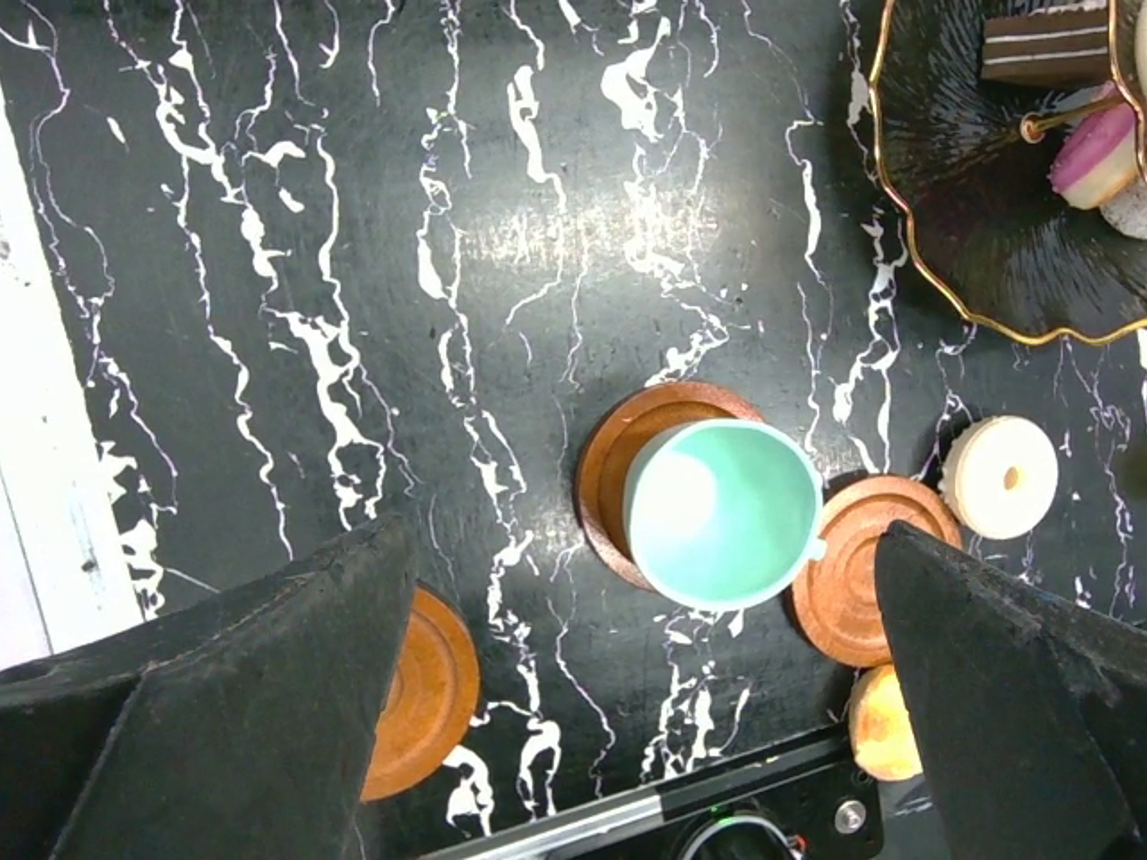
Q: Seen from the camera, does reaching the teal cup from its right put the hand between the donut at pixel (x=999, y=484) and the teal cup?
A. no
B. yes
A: B.
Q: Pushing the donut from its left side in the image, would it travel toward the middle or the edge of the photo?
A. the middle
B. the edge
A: B.
